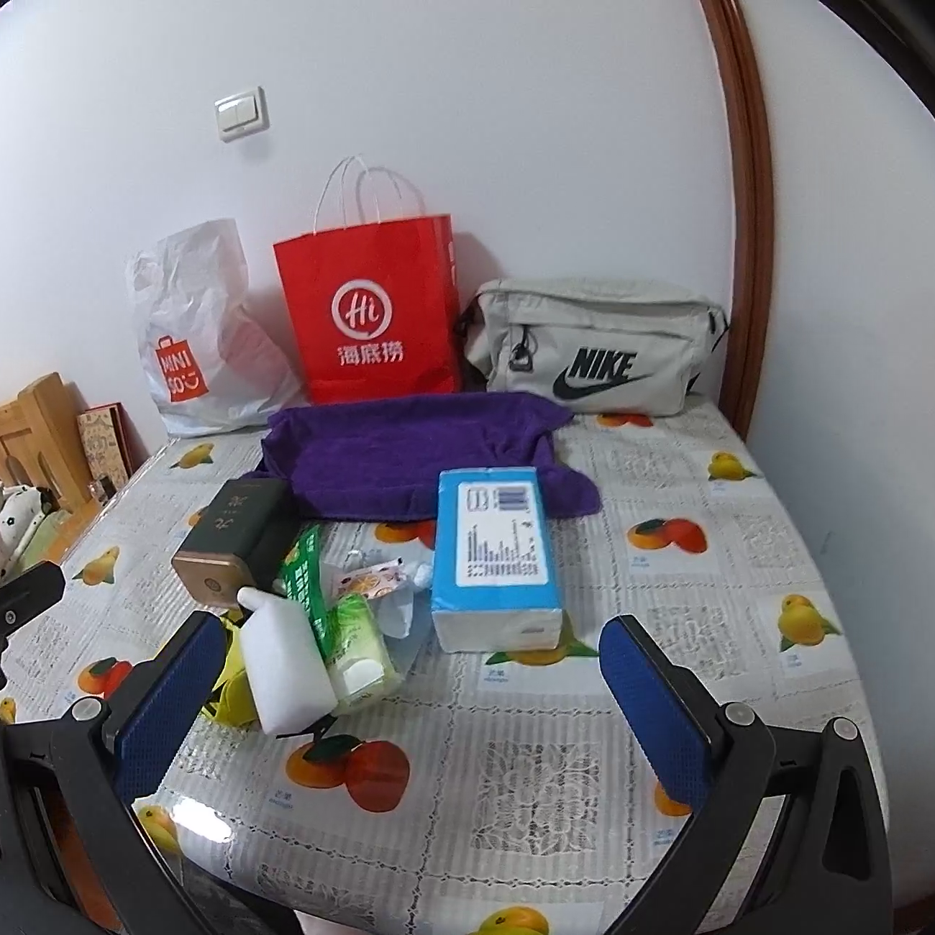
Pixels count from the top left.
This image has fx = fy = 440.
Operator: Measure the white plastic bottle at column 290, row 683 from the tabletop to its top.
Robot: Its top is 3.1 inches up.
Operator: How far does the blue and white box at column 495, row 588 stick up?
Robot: It stands 2.4 inches high.
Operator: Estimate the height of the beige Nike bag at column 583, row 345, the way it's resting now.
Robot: It stands 6.6 inches high.
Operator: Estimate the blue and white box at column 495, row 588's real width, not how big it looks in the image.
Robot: It measures about 3.4 inches.
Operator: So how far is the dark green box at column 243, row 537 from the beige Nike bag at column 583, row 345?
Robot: Looks like 18.2 inches.
